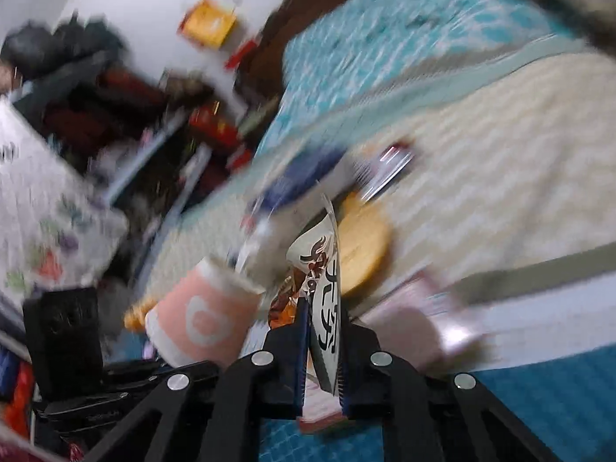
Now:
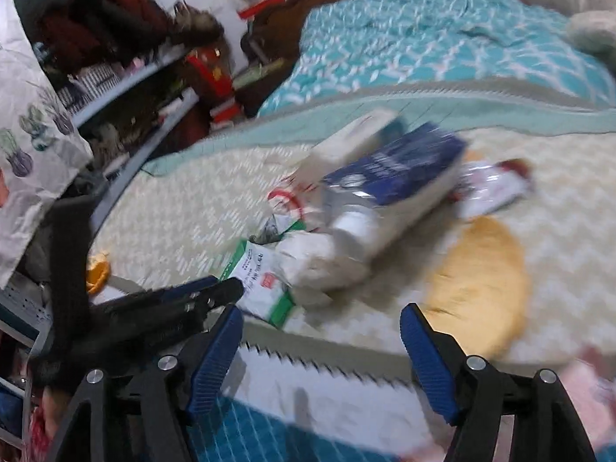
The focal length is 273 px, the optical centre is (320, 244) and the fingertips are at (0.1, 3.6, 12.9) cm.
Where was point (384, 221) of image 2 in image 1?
[281, 221]
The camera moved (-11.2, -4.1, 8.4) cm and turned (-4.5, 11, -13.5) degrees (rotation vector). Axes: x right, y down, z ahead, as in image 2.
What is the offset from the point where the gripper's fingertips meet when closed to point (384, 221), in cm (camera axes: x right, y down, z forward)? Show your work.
Match in image 1: (281, 221)
Lens distortion: small
Corrected for the turn = (281, 221) rotated by (4.5, -11, 13.5) degrees = (235, 182)
Disparity in x = 235 - 384 = -149 px
Pixels from centre = 235 - 320 = -85 px
Depth = (focal length × move right - pixels from centre × move ahead) / disparity = (273 × (-11.2) - (-85) × 8.4) / (-149) = (-3057.6 - (-714)) / (-149) = -2343.6 / (-149) = 15.7 cm
Right of the camera = (x - centre x) × depth / focal length = (384 - 320) × 15.7 / 273 = 3.7 cm
Down from the camera = (y - centre y) × depth / focal length = (221 - 244) × 15.7 / 273 = -1.3 cm
From the fingertips = (right, down, depth) - fingertips = (3.7, -1.3, 15.7) - (0.1, 3.6, 12.9) = (3.6, -4.9, 2.8) cm
Would closing now pinch that exact spot? no
